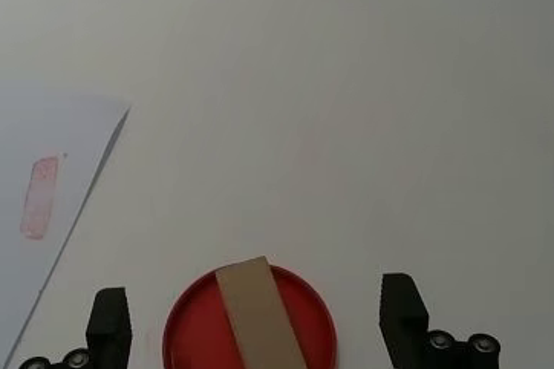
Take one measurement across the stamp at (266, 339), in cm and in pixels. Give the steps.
Real size ≈ 1.7 cm
Opposite edges: (238, 348), (292, 331)
Apparent size = √((292 - 238)² + (348 - 331)²) = 57 px
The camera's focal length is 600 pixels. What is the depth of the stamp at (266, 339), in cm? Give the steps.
Distance = focal length × real size / apparent size = 600 × 1.7 / 57 = 17.9 cm
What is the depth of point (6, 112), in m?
0.307
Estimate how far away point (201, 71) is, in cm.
31.6
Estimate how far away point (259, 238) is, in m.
0.259
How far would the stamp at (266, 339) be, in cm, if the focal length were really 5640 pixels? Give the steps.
Distance = focal length × real size / apparent size = 5640 × 1.7 / 57 = 168.2 cm
